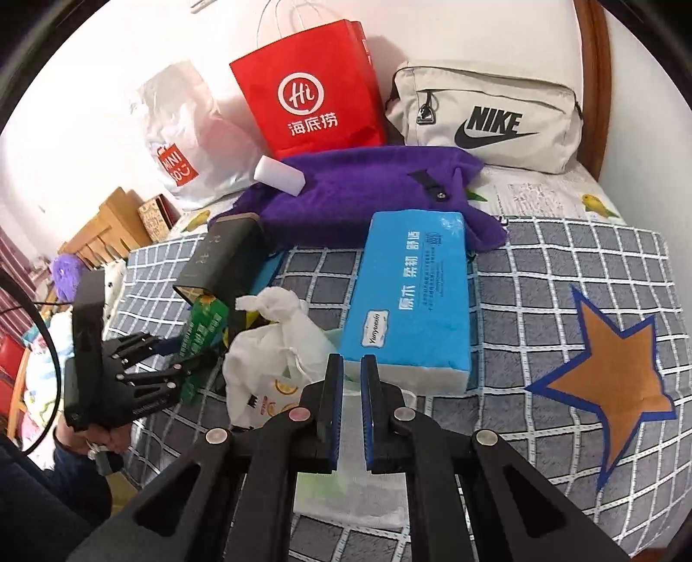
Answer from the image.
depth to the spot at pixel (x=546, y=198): 29.1 cm
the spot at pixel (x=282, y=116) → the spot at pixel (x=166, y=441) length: 53.5 cm
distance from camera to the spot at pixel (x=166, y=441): 20.6 cm
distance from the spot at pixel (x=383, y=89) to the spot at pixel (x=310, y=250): 39.5 cm
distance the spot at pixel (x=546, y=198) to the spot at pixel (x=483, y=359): 27.8 cm
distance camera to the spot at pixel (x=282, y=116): 40.4 cm
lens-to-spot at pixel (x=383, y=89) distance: 42.2 cm
